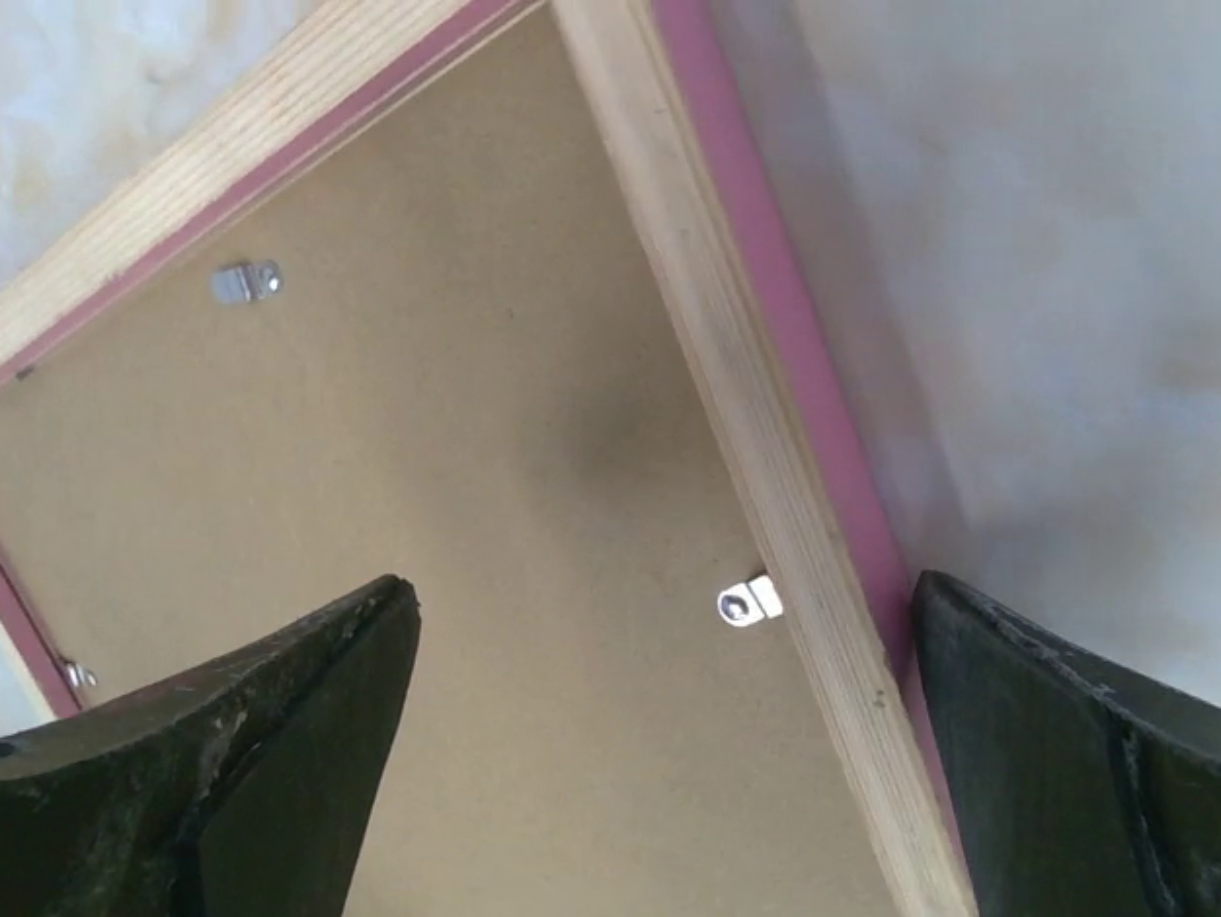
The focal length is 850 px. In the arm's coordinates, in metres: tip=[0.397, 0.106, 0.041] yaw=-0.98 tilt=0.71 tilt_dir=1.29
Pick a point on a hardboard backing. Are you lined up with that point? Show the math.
Hardboard backing: at (428, 420)
Where the gripper would land if lowered vertically: (702, 558)
Offset right in the image ≈ -0.068 m
Offset up in the image ≈ 0.018 m
Image right, in the arm's axes = (cos(yaw), sin(yaw)) = (cos(-0.98), sin(-0.98)) = (0.557, -0.830)
Image up, in the arm's axes = (-sin(yaw), cos(yaw)) = (0.830, 0.557)
Move = offset right · image right + offset up · image up = -0.068 · (0.557, -0.830) + 0.018 · (0.830, 0.557) = (-0.023, 0.066) m
New position = tip + move = (0.397, 0.106) + (-0.023, 0.066) = (0.374, 0.172) m
Distance to move = √((-0.023)² + 0.066²) = 0.070 m
Lined up (within 0.02 m)? 0.070 ≥ 0.02, so no
